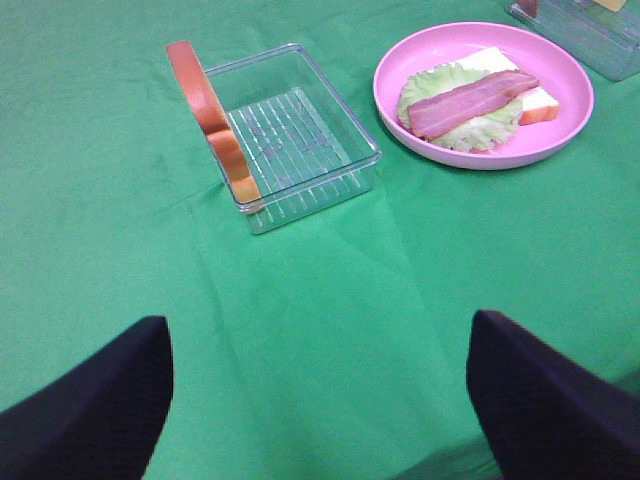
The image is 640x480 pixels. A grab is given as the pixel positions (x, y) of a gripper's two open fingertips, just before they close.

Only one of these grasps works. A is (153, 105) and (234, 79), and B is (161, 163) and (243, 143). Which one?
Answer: A

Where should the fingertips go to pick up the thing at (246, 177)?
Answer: [[300, 107], [346, 91]]

